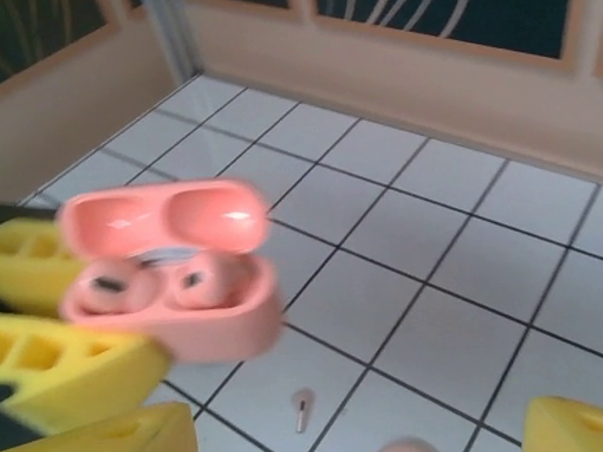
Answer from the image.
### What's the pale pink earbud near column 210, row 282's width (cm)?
1.8 cm

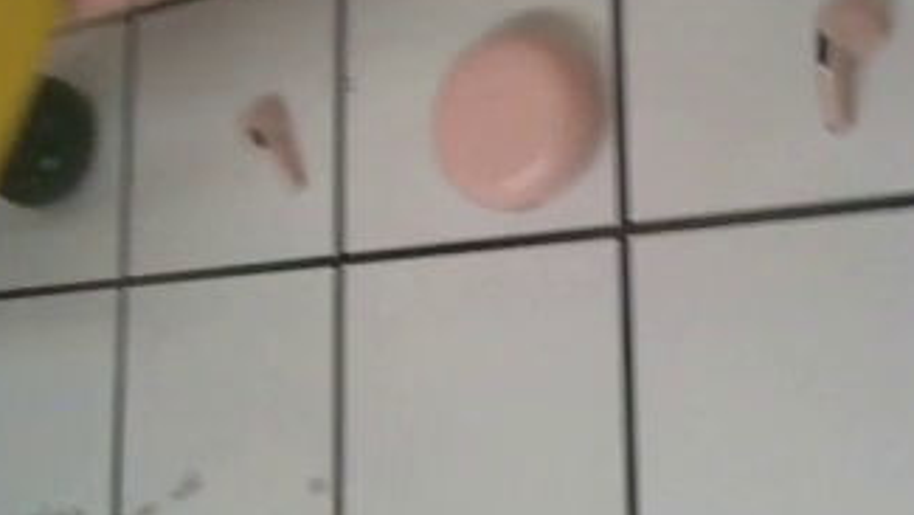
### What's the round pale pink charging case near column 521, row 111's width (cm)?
5.2 cm

